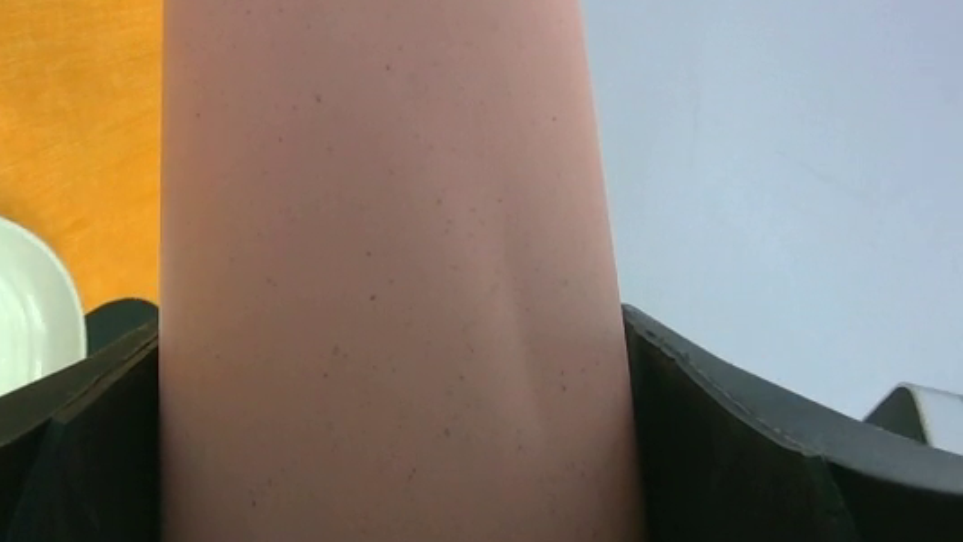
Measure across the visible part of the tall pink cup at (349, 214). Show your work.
Real size ≈ 6.4 cm
Opposite edges: (162, 217), (606, 212)
Apparent size = √((606 - 162)² + (217 - 212)²) = 444 px
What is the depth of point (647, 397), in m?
0.103
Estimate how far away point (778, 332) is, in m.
0.685
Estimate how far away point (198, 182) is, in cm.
9.4
